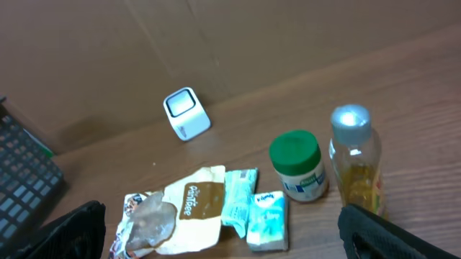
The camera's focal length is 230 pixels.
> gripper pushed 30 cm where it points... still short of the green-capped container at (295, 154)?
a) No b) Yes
a) No
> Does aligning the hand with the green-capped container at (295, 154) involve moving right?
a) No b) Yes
b) Yes
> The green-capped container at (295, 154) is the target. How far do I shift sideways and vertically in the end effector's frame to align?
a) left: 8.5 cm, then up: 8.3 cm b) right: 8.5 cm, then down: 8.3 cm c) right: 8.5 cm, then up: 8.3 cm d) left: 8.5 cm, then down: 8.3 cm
b) right: 8.5 cm, then down: 8.3 cm
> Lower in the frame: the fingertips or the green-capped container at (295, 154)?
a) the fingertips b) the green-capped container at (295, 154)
a) the fingertips
